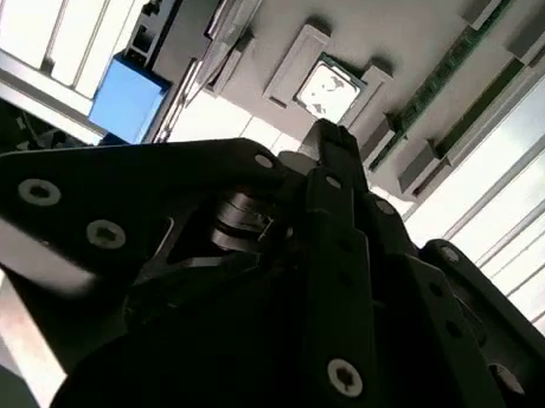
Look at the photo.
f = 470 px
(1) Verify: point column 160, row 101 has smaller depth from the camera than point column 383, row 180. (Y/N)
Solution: Y
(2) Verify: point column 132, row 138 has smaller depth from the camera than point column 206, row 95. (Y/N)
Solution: Y
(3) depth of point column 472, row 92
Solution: About 11.6 inches.
